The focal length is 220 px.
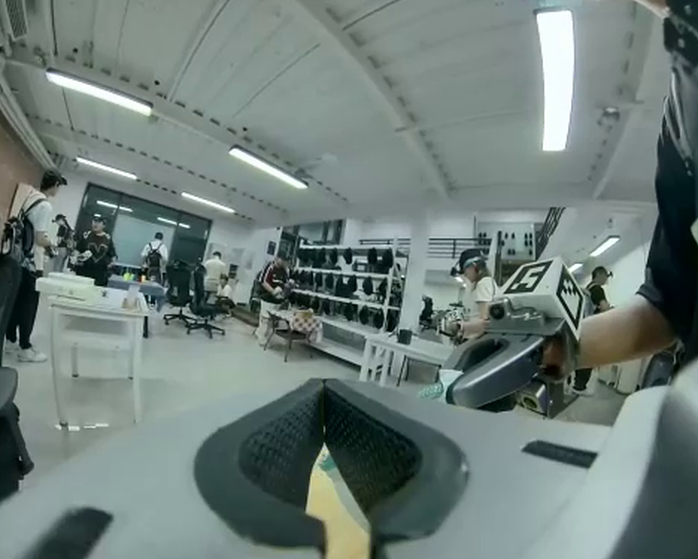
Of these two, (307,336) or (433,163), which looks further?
(307,336)

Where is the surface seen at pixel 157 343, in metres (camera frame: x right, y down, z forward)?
(-2.556, 0.908, 2.366)

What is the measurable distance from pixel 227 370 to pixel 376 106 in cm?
338.5

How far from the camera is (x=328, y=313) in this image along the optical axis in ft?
12.523

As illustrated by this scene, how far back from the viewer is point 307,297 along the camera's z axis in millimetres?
4062

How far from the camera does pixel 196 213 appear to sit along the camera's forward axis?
4589mm

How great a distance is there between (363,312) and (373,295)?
303 millimetres

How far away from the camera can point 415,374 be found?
3508 mm

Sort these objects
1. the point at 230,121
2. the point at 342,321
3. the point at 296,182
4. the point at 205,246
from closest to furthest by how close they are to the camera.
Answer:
the point at 230,121, the point at 296,182, the point at 342,321, the point at 205,246

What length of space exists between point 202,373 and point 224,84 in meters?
3.123

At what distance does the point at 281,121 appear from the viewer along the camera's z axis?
224.9cm

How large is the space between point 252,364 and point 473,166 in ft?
13.026

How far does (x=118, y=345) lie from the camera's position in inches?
37.08

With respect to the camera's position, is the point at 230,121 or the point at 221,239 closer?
the point at 230,121

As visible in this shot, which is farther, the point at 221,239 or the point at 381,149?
the point at 221,239

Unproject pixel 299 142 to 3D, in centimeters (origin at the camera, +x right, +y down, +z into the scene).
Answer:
(-63.7, -184.1, 266.1)

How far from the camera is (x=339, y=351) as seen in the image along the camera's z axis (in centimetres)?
357.0

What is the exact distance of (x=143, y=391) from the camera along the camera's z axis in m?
1.355

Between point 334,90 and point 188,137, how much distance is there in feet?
7.717

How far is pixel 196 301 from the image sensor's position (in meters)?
3.333

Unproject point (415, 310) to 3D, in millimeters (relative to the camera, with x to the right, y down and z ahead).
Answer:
(1067, 504, 3577)

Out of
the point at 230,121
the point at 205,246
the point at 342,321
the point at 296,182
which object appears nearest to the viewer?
the point at 230,121

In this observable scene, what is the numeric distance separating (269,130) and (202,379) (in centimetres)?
306.0
